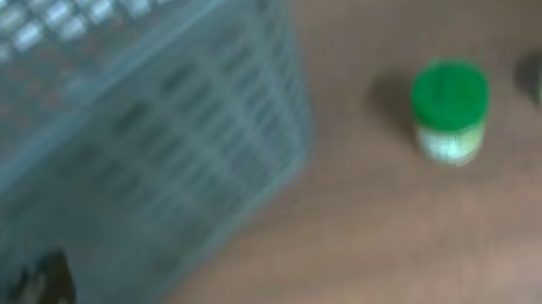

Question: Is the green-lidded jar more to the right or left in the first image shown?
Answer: Right.

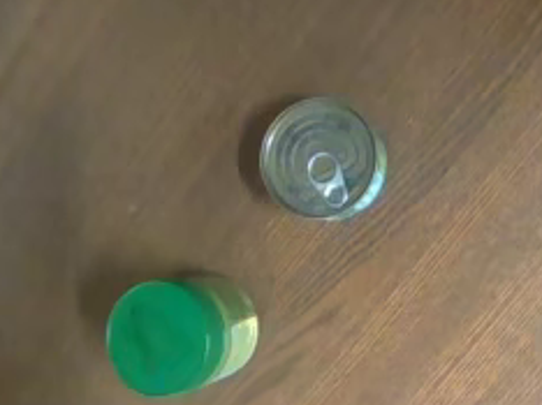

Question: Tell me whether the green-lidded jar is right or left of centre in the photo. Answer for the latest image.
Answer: Left.

